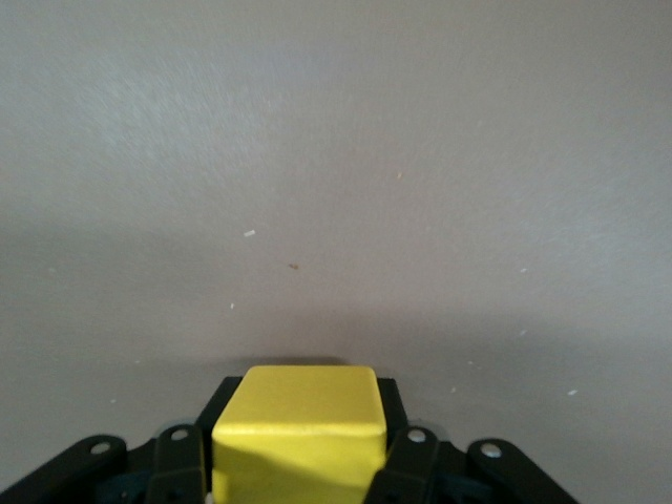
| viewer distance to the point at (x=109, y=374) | 17.5 centimeters |
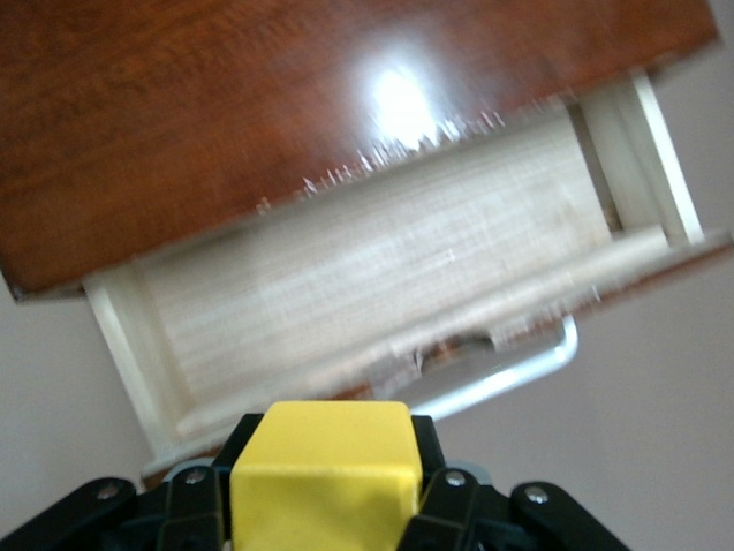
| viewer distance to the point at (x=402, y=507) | 11.1 centimeters |
